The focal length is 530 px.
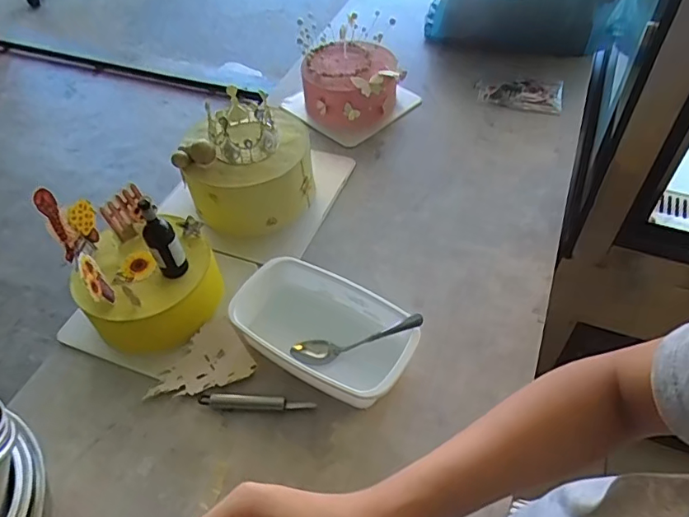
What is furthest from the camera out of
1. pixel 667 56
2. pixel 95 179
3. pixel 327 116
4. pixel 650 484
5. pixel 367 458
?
pixel 95 179

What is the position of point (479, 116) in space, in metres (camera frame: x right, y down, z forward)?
(0.256, -0.270, 1.001)

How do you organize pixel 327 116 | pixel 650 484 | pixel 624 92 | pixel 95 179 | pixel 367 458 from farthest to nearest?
pixel 95 179
pixel 327 116
pixel 624 92
pixel 367 458
pixel 650 484

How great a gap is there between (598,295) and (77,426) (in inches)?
32.56

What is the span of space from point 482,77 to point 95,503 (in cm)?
100.3

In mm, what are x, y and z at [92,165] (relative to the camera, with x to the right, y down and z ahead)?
(-1001, -369, 2092)

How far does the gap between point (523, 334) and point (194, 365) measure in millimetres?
431

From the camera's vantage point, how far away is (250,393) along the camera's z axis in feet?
2.08

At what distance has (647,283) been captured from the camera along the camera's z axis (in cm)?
86.8

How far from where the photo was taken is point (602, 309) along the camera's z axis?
37.12 inches

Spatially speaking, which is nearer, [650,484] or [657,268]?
[650,484]

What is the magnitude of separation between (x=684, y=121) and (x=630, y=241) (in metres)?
0.20

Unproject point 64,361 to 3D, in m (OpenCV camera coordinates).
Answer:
(-0.366, 0.135, 0.688)

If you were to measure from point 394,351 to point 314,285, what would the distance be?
0.500 feet

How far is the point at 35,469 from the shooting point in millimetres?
489

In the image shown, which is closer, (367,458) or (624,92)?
(367,458)

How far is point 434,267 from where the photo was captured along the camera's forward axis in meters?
0.76

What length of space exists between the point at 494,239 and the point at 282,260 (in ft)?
1.09

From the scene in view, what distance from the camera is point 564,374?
13.95 inches

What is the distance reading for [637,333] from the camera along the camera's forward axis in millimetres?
948

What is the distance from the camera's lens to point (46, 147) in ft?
7.03

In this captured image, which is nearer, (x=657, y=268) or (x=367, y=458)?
(x=367, y=458)

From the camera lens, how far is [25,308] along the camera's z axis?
5.204 feet
